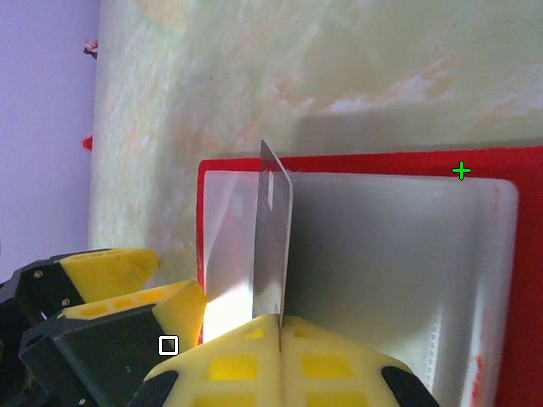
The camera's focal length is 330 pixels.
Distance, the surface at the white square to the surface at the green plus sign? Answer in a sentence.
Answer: Between the surface at the white square and the surface at the green plus sign, the distance is 131mm.
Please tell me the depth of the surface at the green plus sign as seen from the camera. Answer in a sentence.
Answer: The depth of the surface at the green plus sign is 79mm.
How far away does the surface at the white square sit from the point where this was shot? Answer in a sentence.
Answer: The distance between the lens and the surface at the white square is 142mm.
